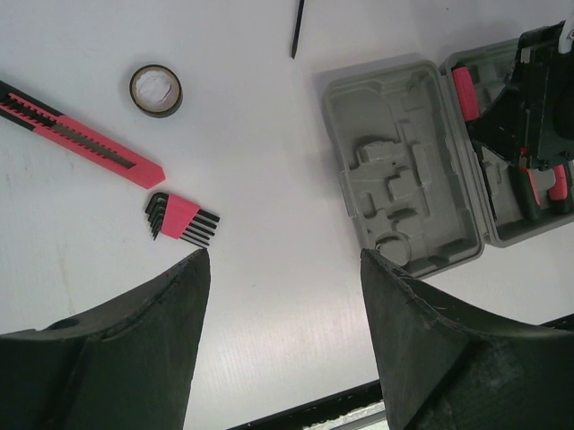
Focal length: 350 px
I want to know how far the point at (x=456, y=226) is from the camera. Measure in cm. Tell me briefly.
36.8cm, roughly.
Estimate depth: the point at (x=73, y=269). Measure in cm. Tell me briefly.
Roughly 29.5cm.
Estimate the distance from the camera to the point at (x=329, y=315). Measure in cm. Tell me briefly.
34.5cm or so.
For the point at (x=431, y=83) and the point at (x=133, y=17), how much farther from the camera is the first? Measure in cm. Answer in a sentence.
It's 4.7cm farther away.
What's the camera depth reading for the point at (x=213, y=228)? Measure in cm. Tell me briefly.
31.7cm, roughly.
